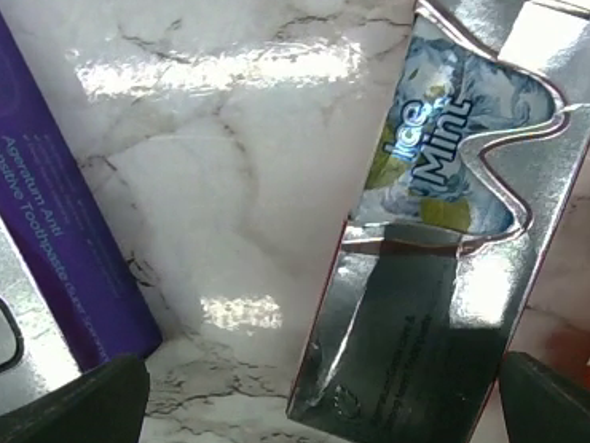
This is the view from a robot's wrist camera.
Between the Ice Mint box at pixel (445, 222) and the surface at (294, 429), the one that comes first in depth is the Ice Mint box at pixel (445, 222).
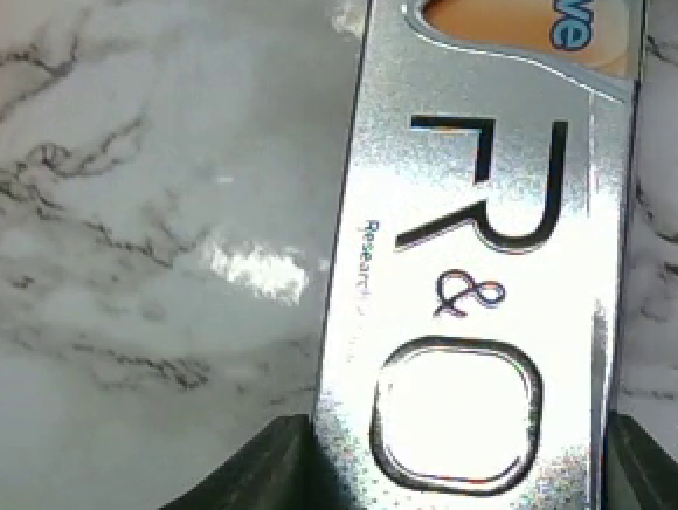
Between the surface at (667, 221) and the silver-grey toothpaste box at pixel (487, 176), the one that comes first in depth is the silver-grey toothpaste box at pixel (487, 176).
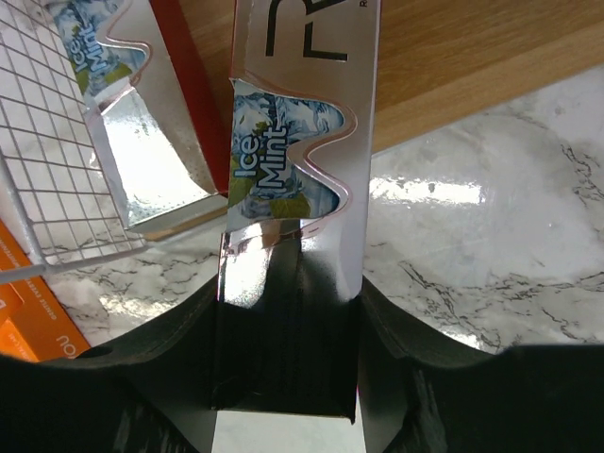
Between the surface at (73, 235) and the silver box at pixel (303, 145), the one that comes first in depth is the silver box at pixel (303, 145).
